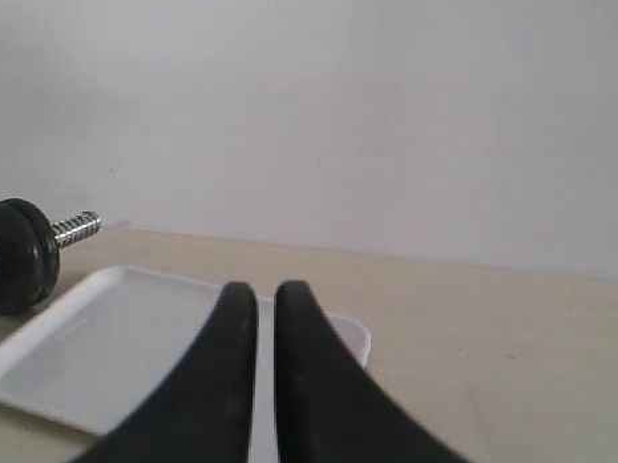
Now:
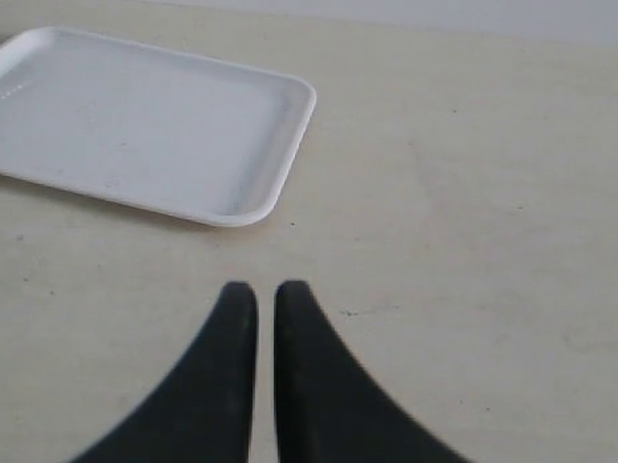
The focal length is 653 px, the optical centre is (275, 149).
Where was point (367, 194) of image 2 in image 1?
hidden
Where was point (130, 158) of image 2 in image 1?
hidden
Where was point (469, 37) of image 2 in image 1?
[521, 275]
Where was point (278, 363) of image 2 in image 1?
on the gripper
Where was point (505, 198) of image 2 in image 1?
[574, 462]
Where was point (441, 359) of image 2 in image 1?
out of view
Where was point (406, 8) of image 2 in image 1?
[454, 246]
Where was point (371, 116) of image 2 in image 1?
[427, 361]
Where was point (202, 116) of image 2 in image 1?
hidden
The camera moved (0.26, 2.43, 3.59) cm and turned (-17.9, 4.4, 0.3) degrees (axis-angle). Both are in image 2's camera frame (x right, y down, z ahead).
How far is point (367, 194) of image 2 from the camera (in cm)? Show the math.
Same point in image 1: hidden, so can't triangulate
Estimated depth: about 43.7 cm
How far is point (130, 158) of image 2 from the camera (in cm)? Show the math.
Same point in image 1: hidden, so can't triangulate
Estimated depth: about 44.5 cm
